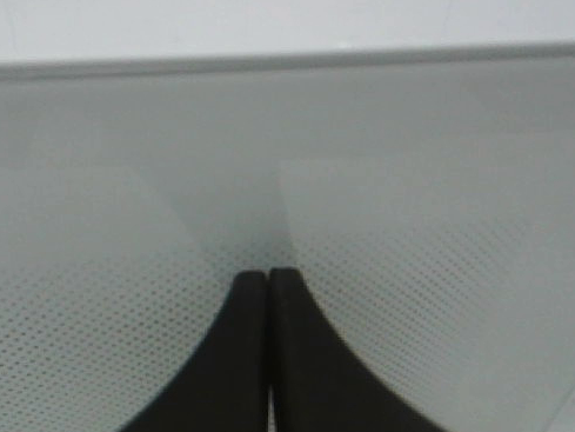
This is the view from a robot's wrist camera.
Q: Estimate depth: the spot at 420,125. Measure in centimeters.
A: approx. 11.2 cm
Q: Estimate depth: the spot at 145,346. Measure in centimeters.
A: approx. 13.9 cm
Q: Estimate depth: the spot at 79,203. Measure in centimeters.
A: approx. 10.9 cm
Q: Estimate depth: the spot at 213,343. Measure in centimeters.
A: approx. 9.1 cm
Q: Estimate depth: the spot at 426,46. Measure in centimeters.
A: approx. 10.1 cm
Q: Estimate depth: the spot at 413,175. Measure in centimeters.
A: approx. 12.0 cm
